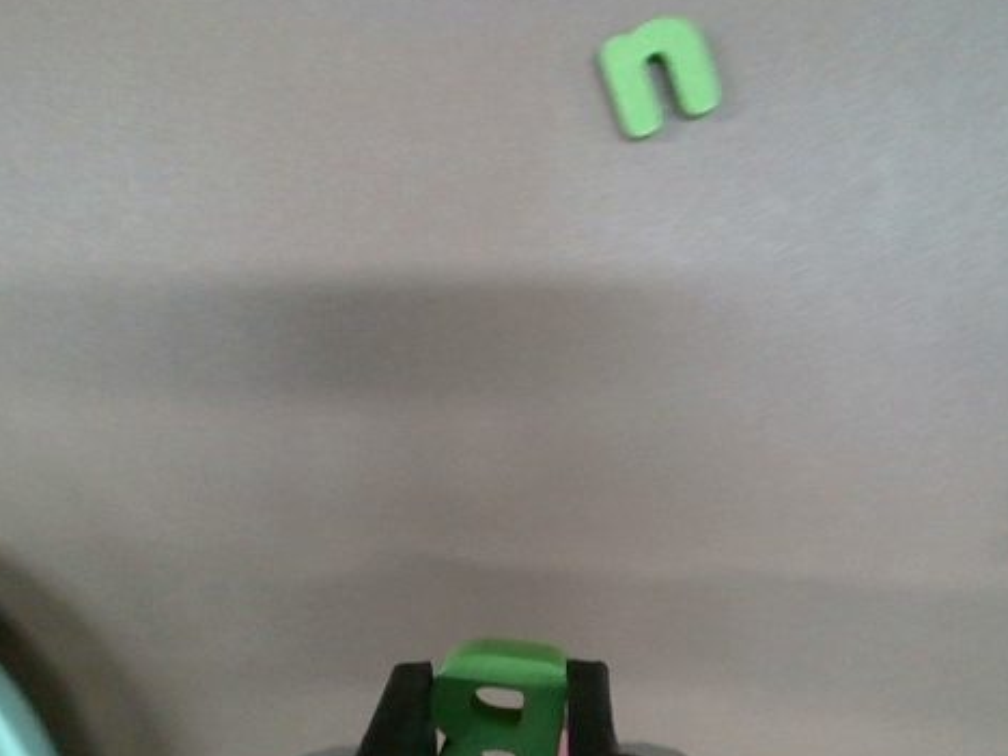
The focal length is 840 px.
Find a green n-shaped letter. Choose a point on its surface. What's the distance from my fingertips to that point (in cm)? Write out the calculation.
Where the fingertips would meet: pixel (498, 705), depth ≈ 16.4 cm
Green n-shaped letter: pixel (670, 42), depth ≈ 19.4 cm
Forward = object depth - fingertip depth = 19.4 - 16.4 = 3.0 cm
Right of the fingertips ≈ 3.8 cm
Down from the fingertips ≈ -14.4 cm
Total distance = √(forward² + right² + down²) = √(3.0² + 3.8² + (-14.4)²) = 15.2 cm
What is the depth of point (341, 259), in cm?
21.7
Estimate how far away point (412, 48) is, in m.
0.207
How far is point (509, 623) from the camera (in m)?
0.228
